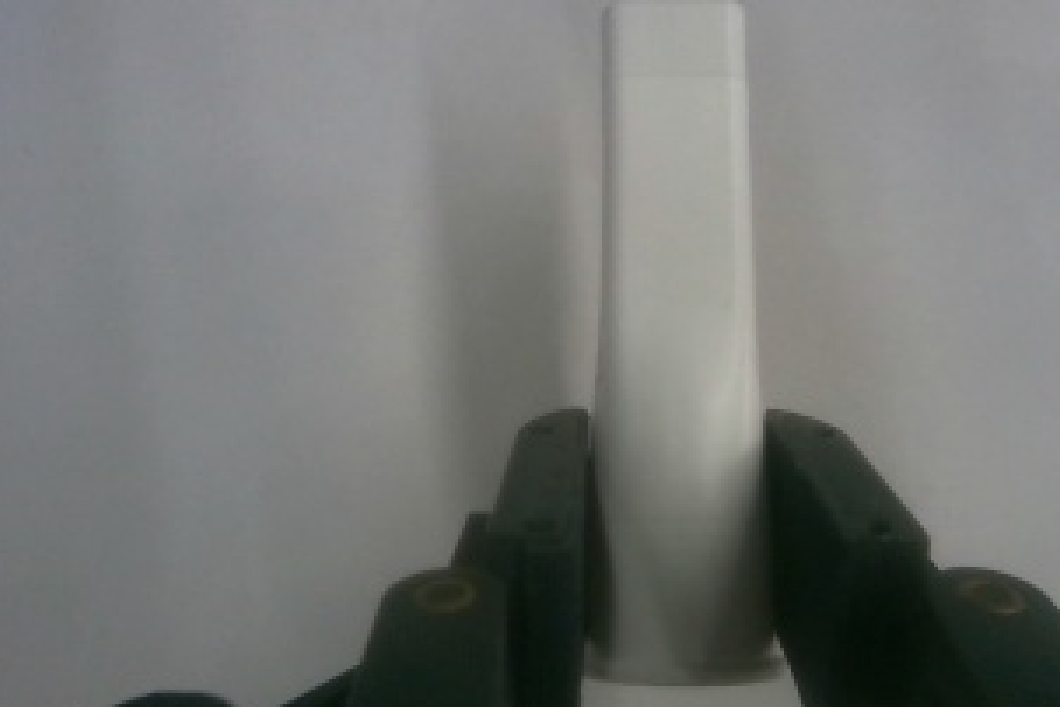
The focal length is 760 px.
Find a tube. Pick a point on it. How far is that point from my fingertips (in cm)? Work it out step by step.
Where the fingertips would meet: pixel (667, 464), depth ≈ 11.2 cm
Tube: pixel (673, 351), depth ≈ 7.9 cm
Forward = object depth - fingertip depth = 7.9 - 11.2 = -3.3 cm
Right of the fingertips ≈ -0.2 cm
Down from the fingertips ≈ -1.4 cm
Distance = √(forward² + right² + down²) = √((-3.3)² + (-0.2)² + (-1.4)²) = 3.6 cm
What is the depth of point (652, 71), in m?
0.085
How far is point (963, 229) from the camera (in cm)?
18.6
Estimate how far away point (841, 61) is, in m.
0.180
